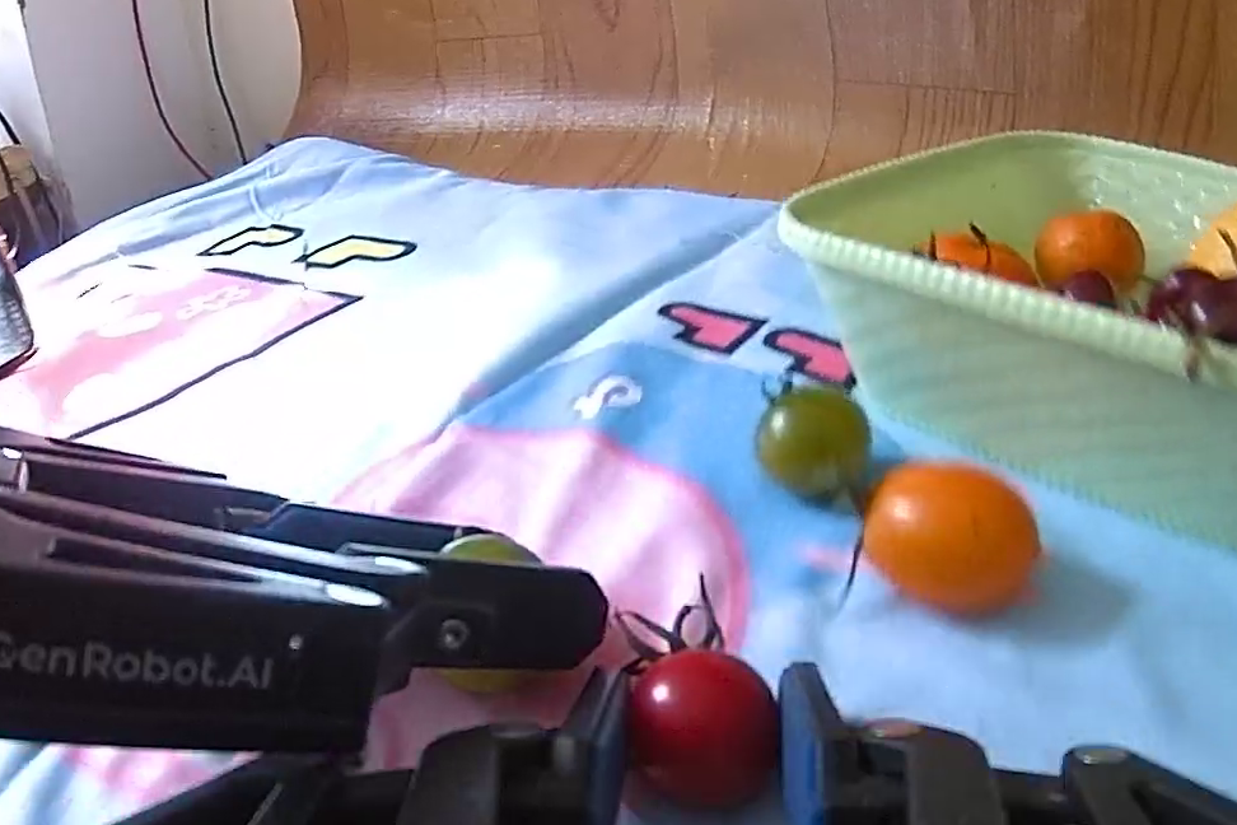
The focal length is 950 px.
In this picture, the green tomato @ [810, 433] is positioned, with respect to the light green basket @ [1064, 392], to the left.
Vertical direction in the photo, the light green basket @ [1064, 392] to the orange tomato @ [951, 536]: down.
